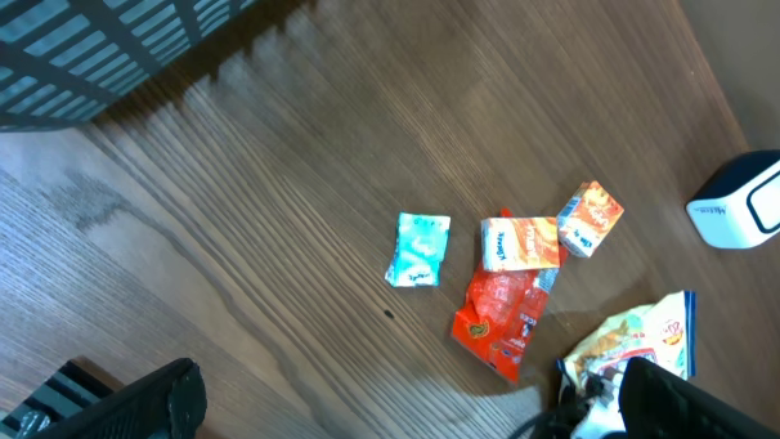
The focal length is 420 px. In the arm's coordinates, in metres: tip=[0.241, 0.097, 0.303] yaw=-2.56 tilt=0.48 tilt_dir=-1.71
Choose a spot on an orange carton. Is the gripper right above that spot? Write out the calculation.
Orange carton: at (590, 214)
Where the gripper would land: (303, 234)
Gap right in the image ≈ 0.310 m
Gap up in the image ≈ 0.016 m
Image right, in the arm's axes = (cos(yaw), sin(yaw)) = (cos(-2.56), sin(-2.56)) = (-0.836, -0.549)
Image up, in the arm's axes = (-sin(yaw), cos(yaw)) = (0.549, -0.836)
Move = gap right * image right + gap up * image up = 0.310 * (-0.836, -0.549) + 0.016 * (0.549, -0.836) = (-0.250, -0.184) m
Goal = tip + move = (0.241, 0.097) + (-0.250, -0.184) = (-0.009, -0.087) m
Length of the move = sqrt((-0.250)^2 + (-0.184)^2) = 0.310 m
Lined up (within 0.02 m)? 0.310 >= 0.02, so no
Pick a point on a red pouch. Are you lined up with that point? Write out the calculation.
Red pouch: at (507, 295)
Where the gripper would land: (303, 234)
Gap right in the image ≈ 0.201 m
Gap up in the image ≈ -0.065 m
Image right, in the arm's axes = (cos(yaw), sin(yaw)) = (cos(-2.56), sin(-2.56)) = (-0.836, -0.549)
Image up, in the arm's axes = (-sin(yaw), cos(yaw)) = (0.549, -0.836)
Move = gap right * image right + gap up * image up = 0.201 * (-0.836, -0.549) + (-0.065) * (0.549, -0.836) = (-0.204, -0.056) m
Goal = tip + move = (0.241, 0.097) + (-0.204, -0.056) = (0.037, 0.041) m
Length of the move = sqrt((-0.204)^2 + (-0.056)^2) = 0.212 m
Lined up (within 0.02 m)? 0.212 >= 0.02, so no
